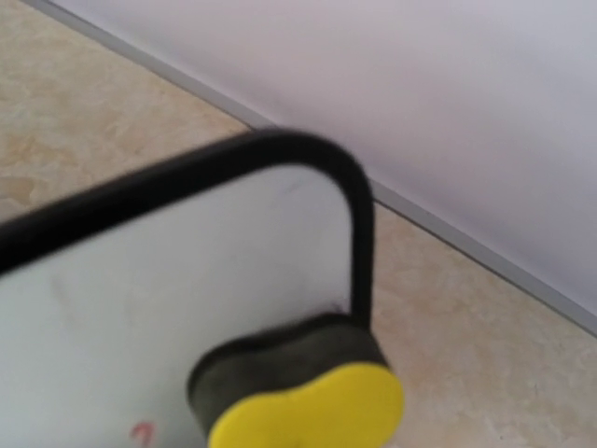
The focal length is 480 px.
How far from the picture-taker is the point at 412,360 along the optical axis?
1.216ft

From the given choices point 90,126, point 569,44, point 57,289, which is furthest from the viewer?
point 90,126

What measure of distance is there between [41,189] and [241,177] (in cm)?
37.3

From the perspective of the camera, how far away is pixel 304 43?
416 mm

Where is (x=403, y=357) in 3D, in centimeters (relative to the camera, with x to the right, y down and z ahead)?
(8.8, 10.7, 37.0)

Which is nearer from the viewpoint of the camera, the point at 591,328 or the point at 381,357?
the point at 381,357

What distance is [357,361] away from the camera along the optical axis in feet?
0.248

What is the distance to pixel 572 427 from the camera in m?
0.364

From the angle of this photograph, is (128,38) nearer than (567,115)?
No

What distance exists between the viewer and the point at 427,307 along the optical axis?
40.1 cm

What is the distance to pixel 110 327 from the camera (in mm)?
71

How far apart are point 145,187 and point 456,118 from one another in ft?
1.224

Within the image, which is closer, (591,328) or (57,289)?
(57,289)

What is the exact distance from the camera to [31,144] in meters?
0.404

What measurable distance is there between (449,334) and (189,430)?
0.341m

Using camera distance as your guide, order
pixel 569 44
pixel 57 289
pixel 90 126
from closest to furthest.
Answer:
pixel 57 289 < pixel 569 44 < pixel 90 126

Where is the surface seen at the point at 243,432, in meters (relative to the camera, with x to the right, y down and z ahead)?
(-0.008, 0.032, 0.070)

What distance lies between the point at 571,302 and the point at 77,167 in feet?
1.659

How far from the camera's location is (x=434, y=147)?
42.6cm

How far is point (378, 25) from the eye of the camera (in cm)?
36.8

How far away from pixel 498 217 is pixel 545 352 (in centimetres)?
13.6

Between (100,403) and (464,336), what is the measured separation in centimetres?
37.1

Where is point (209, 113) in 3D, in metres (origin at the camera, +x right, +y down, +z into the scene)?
(-0.085, -0.112, 0.469)
